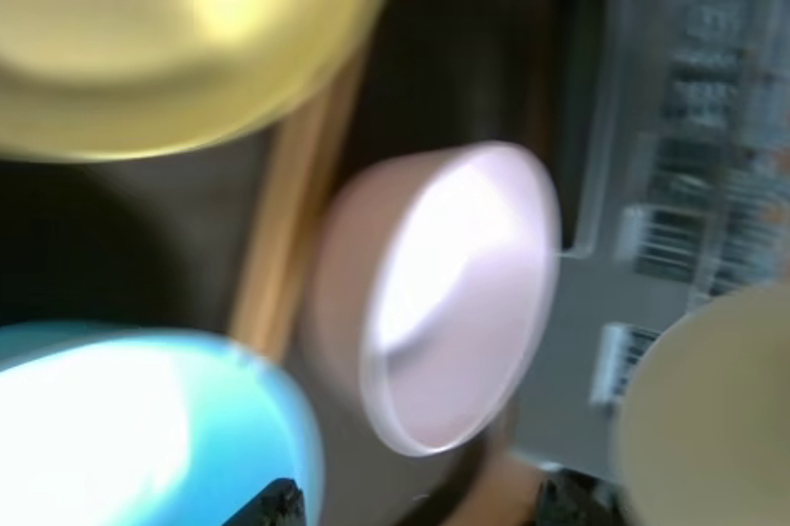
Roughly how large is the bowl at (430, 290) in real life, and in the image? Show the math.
Physical size ≈ 10.2 cm
Edges: (387, 442), (472, 145)
Size in pixels = √((472 − 387)² + (442 − 145)²) = 309 px
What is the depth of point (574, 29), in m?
0.297
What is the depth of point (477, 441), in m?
0.342
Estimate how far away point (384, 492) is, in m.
0.287
